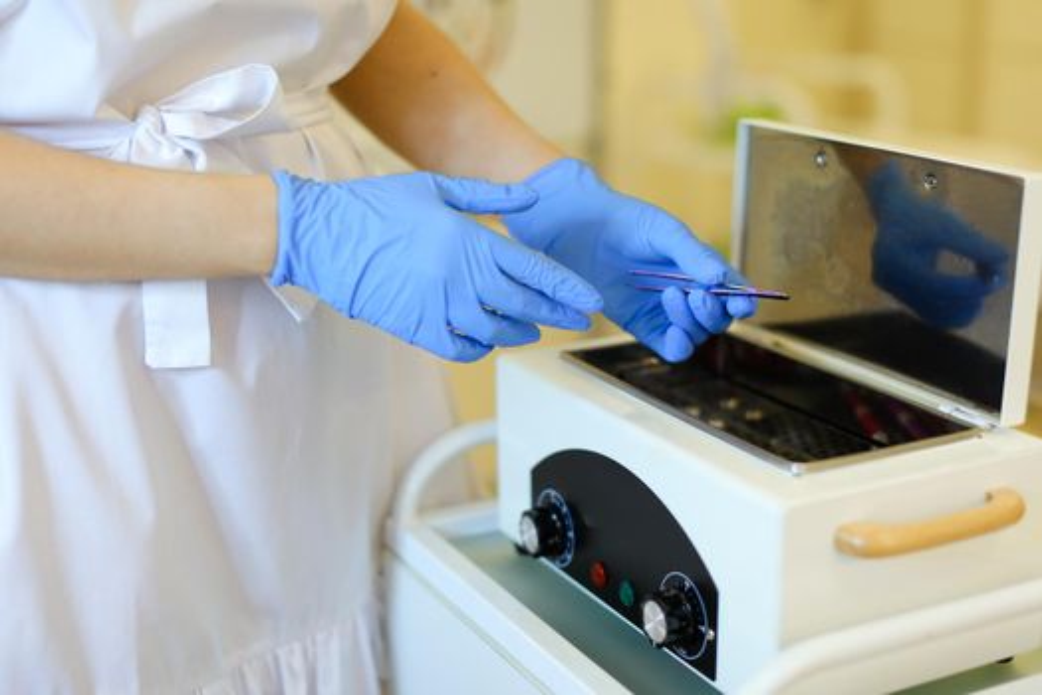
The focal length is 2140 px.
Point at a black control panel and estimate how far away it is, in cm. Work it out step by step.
Position in the image: (624, 553)
Endpoints: (538, 465), (715, 676)
Apparent size = √((715 − 538)² + (676 − 465)²) = 275 px
Real size ≈ 17.1 cm
Distance from the camera = focal length × real size ÷ apparent size = 2140 × 17.1 ÷ 275 = 133.1 cm
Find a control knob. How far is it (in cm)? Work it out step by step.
Position in the image: (677, 618)
Endpoints: (663, 582), (693, 658)
Apparent size = √((693 − 663)² + (658 − 582)²) = 82 px
Real size ≈ 4.8 cm
Distance from the camera = focal length × real size ÷ apparent size = 2140 × 4.8 ÷ 82 = 125.3 cm
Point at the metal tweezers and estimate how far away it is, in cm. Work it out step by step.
Position in the image: (709, 288)
Endpoints: (630, 273), (788, 296)
Apparent size = √((788 − 630)² + (296 − 273)²) = 160 px
Real size ≈ 10.3 cm
Distance from the camera = focal length × real size ÷ apparent size = 2140 × 10.3 ÷ 160 = 137.8 cm
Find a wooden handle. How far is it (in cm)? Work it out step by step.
Position in the image: (929, 529)
Endpoints: (838, 549), (1023, 509)
Apparent size = √((1023 − 838)² + (549 − 509)²) = 189 px
Real size ≈ 10.5 cm
Distance from the camera = focal length × real size ÷ apparent size = 2140 × 10.5 ÷ 189 = 118.9 cm
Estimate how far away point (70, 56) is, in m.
1.29
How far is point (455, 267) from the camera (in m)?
1.29
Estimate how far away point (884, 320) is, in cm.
135.0
